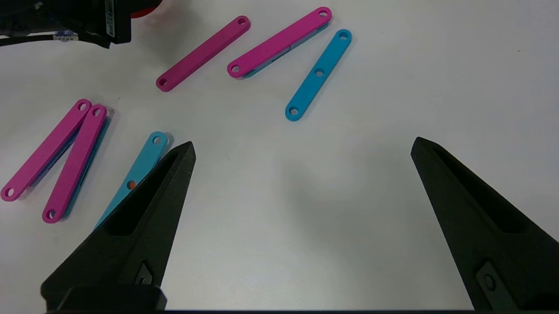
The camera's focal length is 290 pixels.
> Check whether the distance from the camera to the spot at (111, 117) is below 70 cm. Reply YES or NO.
YES
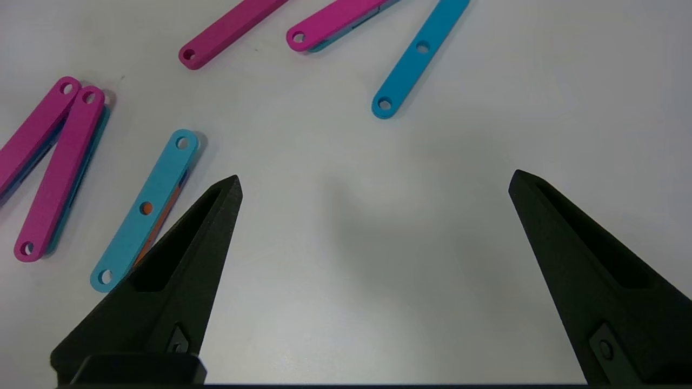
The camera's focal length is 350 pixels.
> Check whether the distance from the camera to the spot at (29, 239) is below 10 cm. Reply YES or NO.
NO
